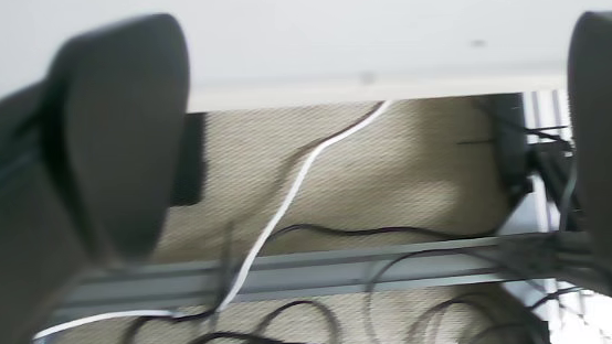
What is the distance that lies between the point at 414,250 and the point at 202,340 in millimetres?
355

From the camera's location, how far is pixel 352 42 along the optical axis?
0.631 feet

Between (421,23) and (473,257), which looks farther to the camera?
(473,257)

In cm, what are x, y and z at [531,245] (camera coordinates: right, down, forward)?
(32.3, 10.5, 84.0)

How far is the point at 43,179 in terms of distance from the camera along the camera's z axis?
0.262 ft

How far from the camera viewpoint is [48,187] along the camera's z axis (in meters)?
0.08

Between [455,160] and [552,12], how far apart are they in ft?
2.40

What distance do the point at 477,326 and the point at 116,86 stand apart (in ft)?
2.91

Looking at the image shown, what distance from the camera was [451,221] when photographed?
89.4 cm

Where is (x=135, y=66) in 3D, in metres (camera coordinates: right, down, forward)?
(-0.025, -0.016, 0.093)

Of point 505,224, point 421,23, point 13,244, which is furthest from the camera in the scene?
point 505,224

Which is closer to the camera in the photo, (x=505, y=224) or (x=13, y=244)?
(x=13, y=244)

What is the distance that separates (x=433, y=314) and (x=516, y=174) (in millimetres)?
243

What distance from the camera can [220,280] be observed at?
961 millimetres

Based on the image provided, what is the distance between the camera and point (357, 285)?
0.91 m

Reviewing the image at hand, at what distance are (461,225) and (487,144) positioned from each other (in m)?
0.13

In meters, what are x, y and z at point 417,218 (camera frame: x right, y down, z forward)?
(0.169, 0.069, 0.905)

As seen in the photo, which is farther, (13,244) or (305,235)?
(305,235)

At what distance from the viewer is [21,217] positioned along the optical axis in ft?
0.25

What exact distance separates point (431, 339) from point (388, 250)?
5.78 inches

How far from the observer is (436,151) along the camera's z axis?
90.3 cm

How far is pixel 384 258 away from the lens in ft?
2.95

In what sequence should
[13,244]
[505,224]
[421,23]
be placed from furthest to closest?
[505,224], [421,23], [13,244]
